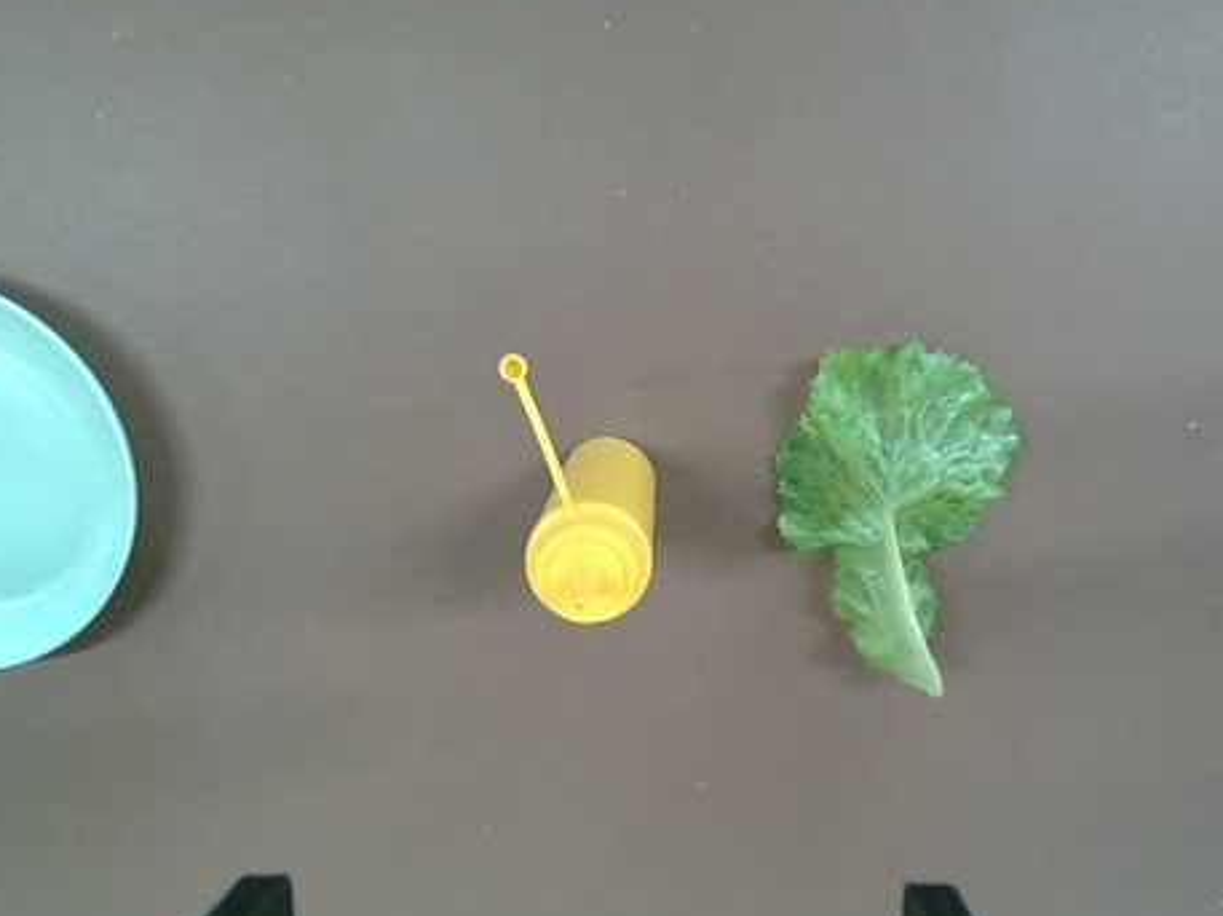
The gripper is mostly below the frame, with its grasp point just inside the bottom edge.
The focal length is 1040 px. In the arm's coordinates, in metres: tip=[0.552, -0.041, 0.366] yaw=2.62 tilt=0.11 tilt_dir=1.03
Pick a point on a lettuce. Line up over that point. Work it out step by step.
Lettuce: at (895, 488)
Going straight down, the gripper lands at: (641, 555)
Gap right in the picture ≈ 0.120 m
Gap up in the picture ≈ 0.000 m
Picture right, in the arm's axes = (cos(yaw), sin(yaw)) = (cos(2.62), sin(2.62)) = (-0.867, 0.498)
Picture up, in the arm's axes = (-sin(yaw), cos(yaw)) = (-0.498, -0.867)
Move = gap right * picture right + gap up * picture up = 0.120 * (-0.867, 0.498) + 0.000 * (-0.498, -0.867) = (-0.104, 0.060) m
New position = tip + move = (0.552, -0.041) + (-0.104, 0.060) = (0.448, 0.019) m
Distance to move = sqrt((-0.104)^2 + 0.060^2) = 0.120 m
Lined up to begin with (within 0.02 m)? 0.120 >= 0.02, so no
